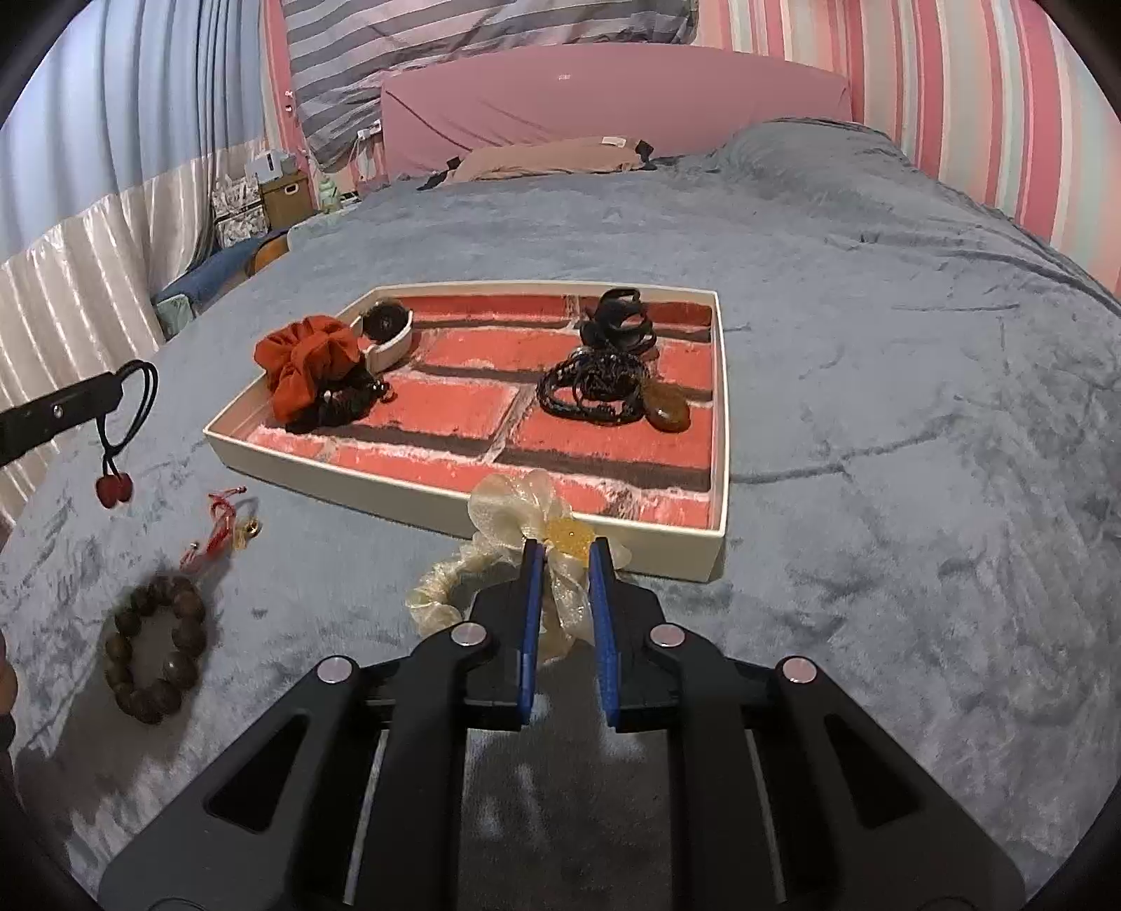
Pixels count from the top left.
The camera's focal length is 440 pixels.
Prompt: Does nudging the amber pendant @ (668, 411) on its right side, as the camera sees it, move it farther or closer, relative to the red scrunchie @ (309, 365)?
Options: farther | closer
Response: closer

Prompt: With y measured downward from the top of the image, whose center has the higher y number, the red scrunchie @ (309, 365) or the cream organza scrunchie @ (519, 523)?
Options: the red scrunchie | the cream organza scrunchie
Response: the cream organza scrunchie

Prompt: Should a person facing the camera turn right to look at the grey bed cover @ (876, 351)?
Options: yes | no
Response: no

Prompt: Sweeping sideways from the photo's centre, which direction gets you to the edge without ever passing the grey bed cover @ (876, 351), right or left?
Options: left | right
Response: left

